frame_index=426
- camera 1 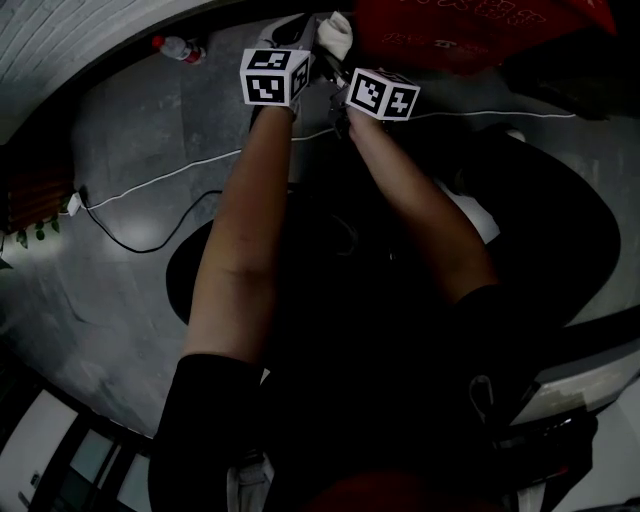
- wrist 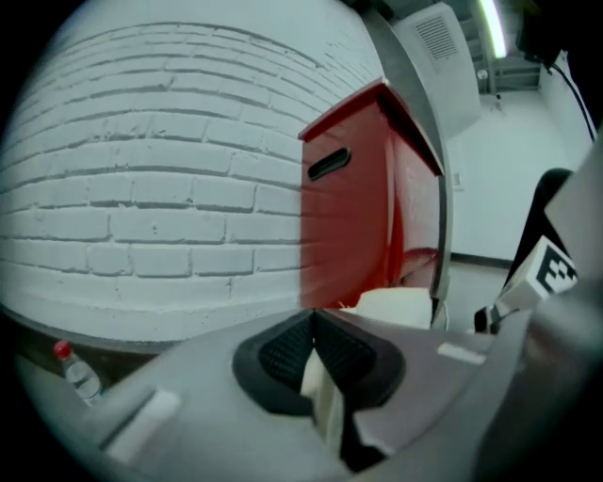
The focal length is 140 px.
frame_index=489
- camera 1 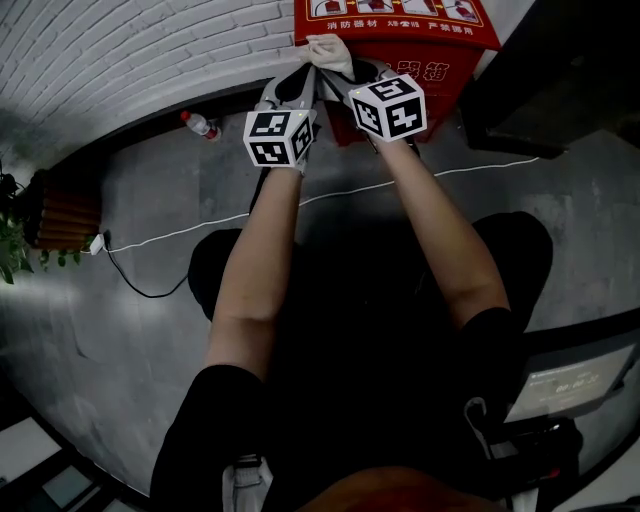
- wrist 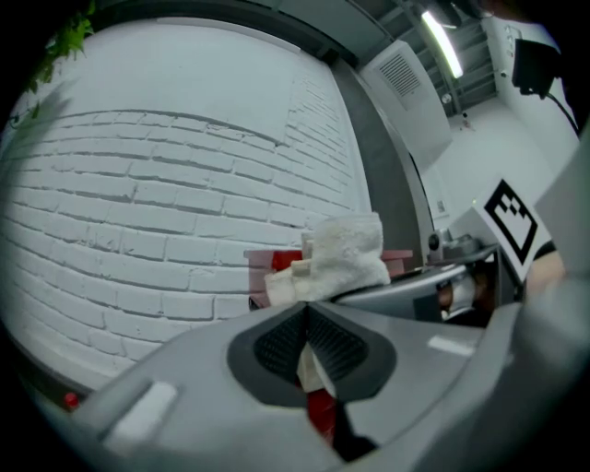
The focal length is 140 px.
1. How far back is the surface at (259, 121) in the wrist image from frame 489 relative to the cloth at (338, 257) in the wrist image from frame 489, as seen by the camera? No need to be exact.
Roughly 33 centimeters.
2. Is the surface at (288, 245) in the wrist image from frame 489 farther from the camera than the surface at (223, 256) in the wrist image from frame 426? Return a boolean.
True
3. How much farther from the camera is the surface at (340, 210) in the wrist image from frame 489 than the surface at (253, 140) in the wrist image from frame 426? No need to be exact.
30 centimeters.
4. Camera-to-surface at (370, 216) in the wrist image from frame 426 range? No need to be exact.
Roughly 15 centimeters.
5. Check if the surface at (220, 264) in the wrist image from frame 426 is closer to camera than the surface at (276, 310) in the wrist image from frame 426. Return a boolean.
True
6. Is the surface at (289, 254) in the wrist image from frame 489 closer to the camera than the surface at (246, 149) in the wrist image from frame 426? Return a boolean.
True
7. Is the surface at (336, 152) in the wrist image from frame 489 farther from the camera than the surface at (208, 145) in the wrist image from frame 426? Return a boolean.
True
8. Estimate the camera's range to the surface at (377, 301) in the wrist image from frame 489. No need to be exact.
Roughly 8 centimeters.
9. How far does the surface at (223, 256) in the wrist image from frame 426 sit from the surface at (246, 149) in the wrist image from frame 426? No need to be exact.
Roughly 23 centimeters.
